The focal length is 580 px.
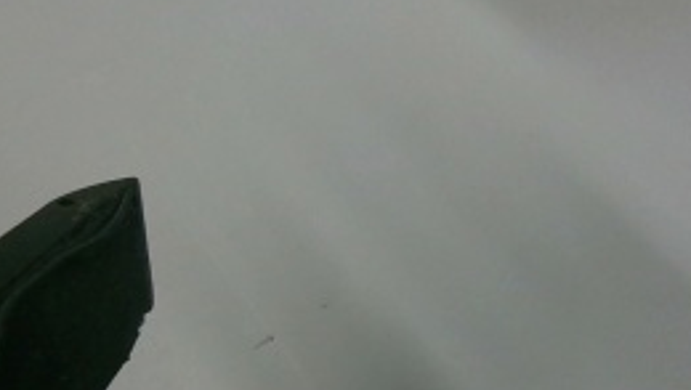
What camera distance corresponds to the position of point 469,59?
20.7 centimetres

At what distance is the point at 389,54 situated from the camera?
210 millimetres

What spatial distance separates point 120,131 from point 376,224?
0.316 feet

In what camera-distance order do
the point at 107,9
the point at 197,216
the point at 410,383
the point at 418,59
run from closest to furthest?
the point at 410,383
the point at 197,216
the point at 418,59
the point at 107,9

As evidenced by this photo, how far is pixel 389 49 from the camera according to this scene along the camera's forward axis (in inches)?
8.33

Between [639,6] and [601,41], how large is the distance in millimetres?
24

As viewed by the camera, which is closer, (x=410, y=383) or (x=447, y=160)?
(x=410, y=383)

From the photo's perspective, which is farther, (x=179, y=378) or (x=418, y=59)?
(x=418, y=59)

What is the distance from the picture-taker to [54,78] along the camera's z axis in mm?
218

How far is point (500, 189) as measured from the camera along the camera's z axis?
183mm

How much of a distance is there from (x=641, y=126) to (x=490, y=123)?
0.051 meters

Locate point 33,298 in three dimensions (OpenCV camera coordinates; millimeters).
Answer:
(-33, 11, 64)

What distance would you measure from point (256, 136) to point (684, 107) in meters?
0.147

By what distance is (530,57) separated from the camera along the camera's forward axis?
205 mm

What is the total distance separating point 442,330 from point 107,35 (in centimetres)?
16.8

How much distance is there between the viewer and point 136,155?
0.655 ft

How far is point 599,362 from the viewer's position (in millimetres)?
157

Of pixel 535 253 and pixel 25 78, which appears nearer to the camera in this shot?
pixel 535 253

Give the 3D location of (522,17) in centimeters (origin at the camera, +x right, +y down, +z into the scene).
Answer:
(6.8, -6.8, 21.4)

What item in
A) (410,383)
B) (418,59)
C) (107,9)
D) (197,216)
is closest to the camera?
(410,383)

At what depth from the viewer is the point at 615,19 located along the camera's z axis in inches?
8.24

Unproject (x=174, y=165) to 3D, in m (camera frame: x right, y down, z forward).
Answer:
(-0.057, -0.010, 0.196)
